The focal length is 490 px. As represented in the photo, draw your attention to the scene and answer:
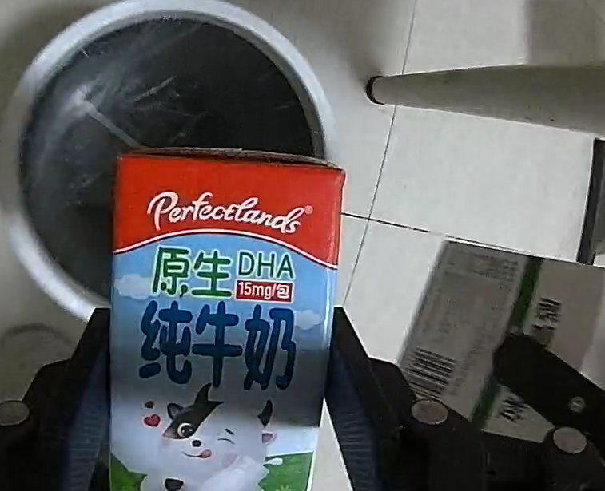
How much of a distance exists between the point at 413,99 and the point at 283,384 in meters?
0.534

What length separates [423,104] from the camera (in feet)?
1.850

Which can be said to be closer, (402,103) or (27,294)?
(27,294)

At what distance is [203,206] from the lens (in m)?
0.095

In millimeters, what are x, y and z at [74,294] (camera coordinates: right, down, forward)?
(-159, 38, 320)

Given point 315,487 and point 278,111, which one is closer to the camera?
point 278,111

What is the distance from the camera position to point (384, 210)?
724mm

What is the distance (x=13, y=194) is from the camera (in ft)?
0.932

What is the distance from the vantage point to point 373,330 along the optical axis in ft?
2.559

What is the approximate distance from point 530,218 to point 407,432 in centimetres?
94.5

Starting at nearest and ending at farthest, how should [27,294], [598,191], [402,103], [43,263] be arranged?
1. [43,263]
2. [27,294]
3. [402,103]
4. [598,191]

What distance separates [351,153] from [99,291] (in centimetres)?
42.7

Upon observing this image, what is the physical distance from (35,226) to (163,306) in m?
0.264

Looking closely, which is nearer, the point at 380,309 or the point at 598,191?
the point at 380,309

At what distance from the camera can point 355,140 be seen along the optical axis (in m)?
0.669

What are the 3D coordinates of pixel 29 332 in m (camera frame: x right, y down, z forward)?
(-0.321, 0.113, 0.516)

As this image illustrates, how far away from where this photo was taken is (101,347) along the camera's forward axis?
96mm

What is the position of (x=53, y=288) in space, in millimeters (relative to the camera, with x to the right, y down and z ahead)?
(-172, 34, 311)

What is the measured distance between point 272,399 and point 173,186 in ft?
0.163

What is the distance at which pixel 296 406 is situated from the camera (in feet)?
0.342

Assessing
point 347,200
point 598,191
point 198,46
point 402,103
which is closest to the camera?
point 198,46

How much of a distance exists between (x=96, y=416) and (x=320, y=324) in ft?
0.164

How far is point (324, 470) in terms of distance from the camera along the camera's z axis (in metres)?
0.836
